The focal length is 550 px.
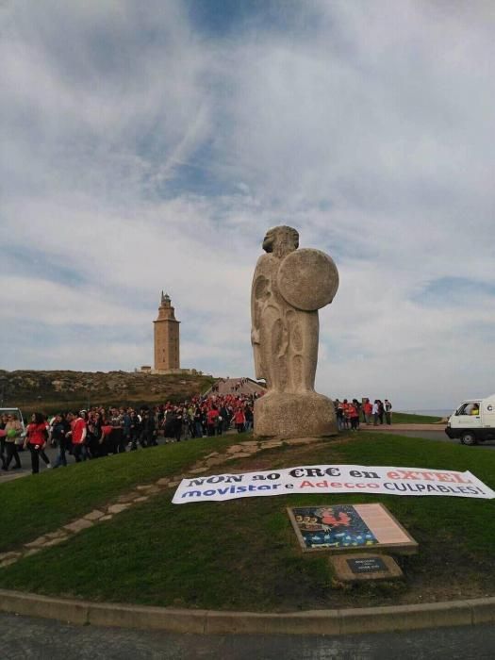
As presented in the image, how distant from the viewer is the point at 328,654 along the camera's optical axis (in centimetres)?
439

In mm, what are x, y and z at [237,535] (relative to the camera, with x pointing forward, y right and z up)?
(6574, -123, -2432)

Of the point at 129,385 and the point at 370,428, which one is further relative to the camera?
the point at 129,385

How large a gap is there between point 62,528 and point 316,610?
4.27 meters

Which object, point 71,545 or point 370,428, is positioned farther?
point 370,428

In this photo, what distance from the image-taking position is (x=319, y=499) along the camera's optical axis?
7.47 m

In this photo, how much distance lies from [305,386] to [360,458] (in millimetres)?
2684

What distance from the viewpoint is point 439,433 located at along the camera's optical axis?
80.2ft

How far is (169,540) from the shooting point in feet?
21.6

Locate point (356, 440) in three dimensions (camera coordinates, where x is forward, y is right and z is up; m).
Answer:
(10.91, 2.15, -2.18)

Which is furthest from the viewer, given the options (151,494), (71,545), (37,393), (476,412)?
(37,393)

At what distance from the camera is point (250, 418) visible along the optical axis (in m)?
24.1

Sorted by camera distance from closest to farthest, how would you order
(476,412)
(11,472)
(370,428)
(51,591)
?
(51,591) < (11,472) < (476,412) < (370,428)

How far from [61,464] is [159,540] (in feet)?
32.1

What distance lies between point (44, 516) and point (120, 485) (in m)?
1.36

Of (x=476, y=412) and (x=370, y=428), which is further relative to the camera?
(x=370, y=428)

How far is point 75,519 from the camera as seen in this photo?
8055 millimetres

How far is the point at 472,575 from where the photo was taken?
5.53 meters

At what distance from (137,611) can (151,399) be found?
52.5 metres

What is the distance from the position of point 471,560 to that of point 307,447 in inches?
183

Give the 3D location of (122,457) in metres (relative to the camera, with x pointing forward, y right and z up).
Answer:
(12.04, -2.72, -2.77)

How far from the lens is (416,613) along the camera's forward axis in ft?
15.8

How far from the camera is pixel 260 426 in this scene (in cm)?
1140
